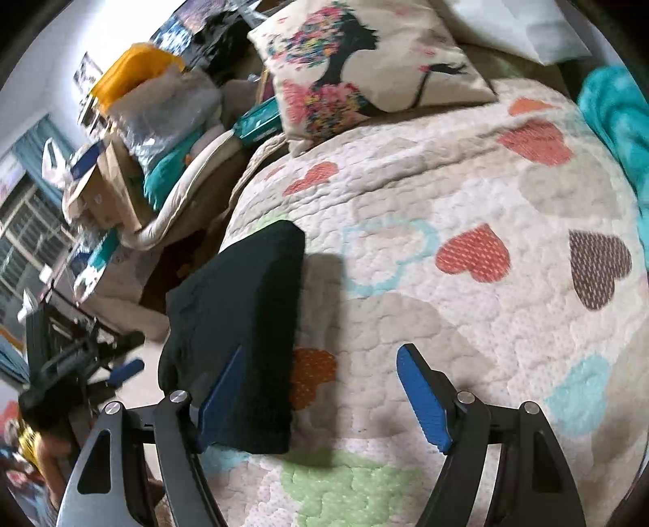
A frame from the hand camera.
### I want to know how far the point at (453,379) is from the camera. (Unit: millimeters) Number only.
139

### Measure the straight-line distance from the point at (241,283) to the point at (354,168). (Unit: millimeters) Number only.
207

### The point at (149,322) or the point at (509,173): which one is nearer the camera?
point at (509,173)

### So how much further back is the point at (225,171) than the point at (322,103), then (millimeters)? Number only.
189

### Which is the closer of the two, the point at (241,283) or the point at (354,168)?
point at (241,283)

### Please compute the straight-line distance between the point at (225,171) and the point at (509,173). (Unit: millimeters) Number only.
559

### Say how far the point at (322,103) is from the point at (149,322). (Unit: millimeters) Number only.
1186

